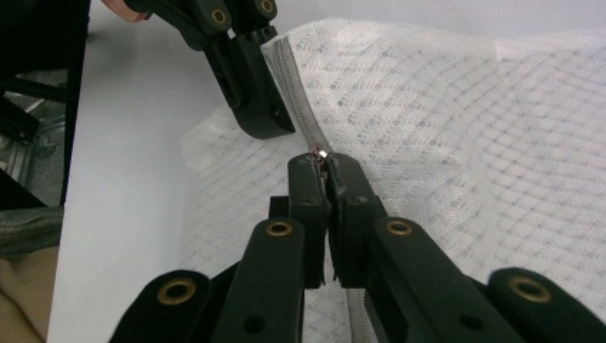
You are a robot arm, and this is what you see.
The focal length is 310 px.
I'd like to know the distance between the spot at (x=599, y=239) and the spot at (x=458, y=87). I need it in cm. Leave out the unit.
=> 8.8
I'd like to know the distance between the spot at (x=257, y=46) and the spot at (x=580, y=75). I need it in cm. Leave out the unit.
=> 16.3
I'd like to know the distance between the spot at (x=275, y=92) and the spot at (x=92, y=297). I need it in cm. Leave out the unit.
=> 12.9
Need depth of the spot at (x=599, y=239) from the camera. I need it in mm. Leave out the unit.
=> 118
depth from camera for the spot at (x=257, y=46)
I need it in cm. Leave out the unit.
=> 11.3
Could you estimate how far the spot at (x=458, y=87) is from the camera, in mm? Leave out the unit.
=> 161
